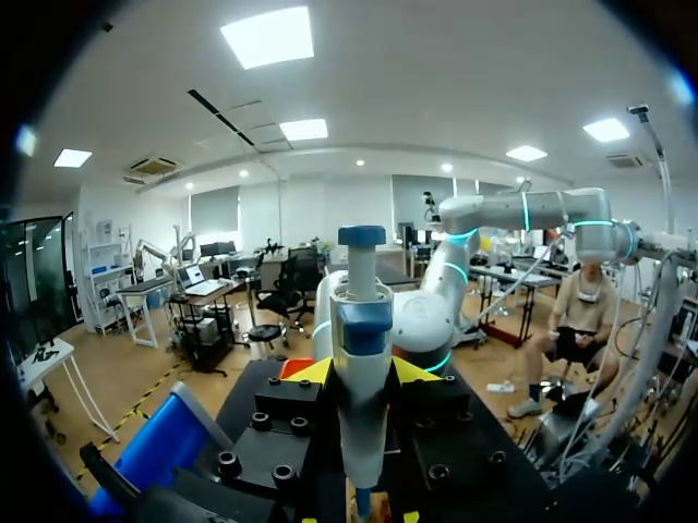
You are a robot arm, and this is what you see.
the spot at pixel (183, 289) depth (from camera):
65 inches
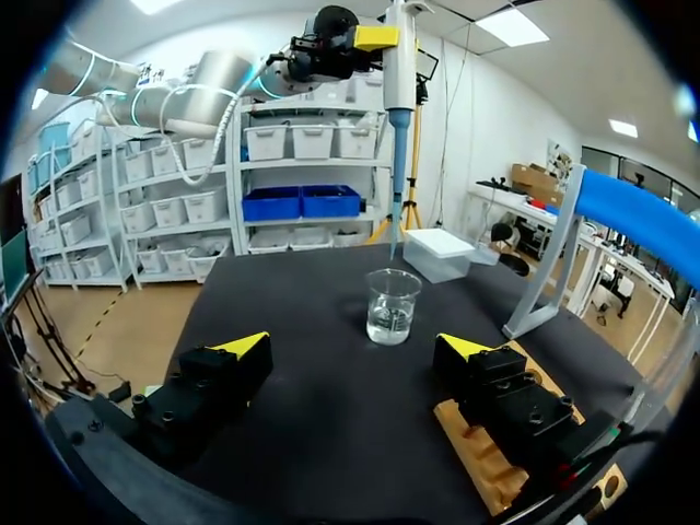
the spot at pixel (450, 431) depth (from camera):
6 inches
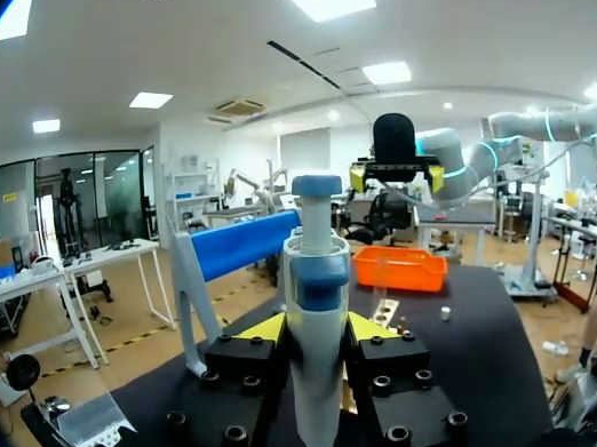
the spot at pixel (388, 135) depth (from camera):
13 inches
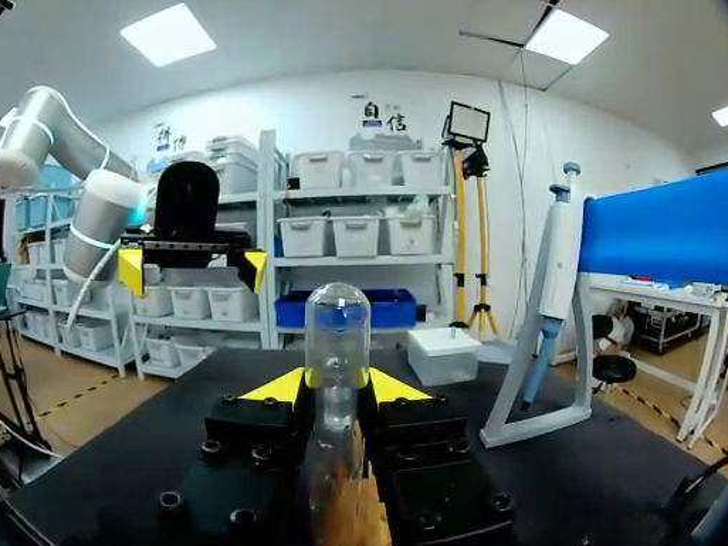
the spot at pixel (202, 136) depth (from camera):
88 inches
